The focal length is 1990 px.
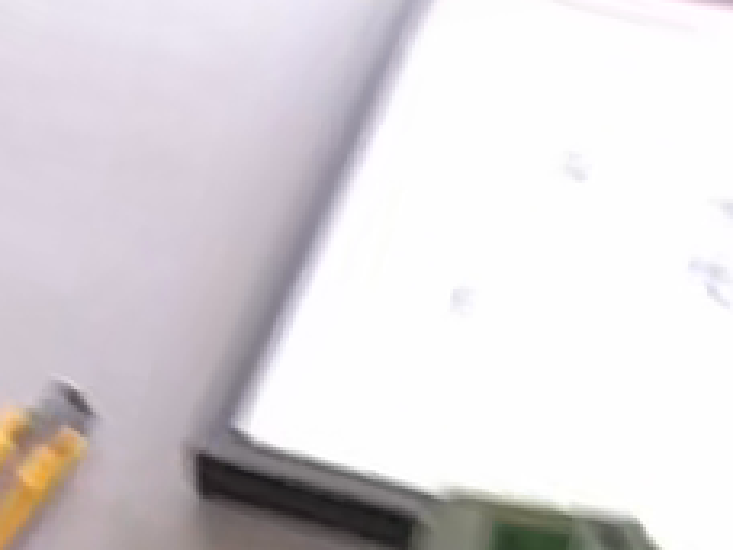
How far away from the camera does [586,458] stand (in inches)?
30.48

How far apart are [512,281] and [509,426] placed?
0.08 m

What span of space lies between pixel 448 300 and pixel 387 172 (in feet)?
0.25

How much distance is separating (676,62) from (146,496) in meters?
0.33

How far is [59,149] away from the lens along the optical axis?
0.96 m

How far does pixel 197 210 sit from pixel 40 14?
0.15 m

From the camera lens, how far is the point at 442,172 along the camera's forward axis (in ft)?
2.87

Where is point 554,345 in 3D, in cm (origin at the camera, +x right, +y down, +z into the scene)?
(7.6, 2.9, 81.4)

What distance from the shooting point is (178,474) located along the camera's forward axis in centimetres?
78.7

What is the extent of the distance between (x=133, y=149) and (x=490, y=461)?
0.28 meters

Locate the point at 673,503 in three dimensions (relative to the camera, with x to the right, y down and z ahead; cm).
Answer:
(11.7, 8.7, 76.1)

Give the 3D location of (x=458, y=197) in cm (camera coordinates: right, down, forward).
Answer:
(3.9, -3.3, 86.5)

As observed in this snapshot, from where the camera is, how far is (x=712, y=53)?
93.5cm

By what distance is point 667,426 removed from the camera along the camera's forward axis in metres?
0.79

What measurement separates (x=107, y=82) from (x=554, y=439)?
329 millimetres

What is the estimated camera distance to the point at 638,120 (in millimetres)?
903

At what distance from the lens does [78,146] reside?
0.96 meters

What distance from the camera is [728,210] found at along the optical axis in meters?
0.86
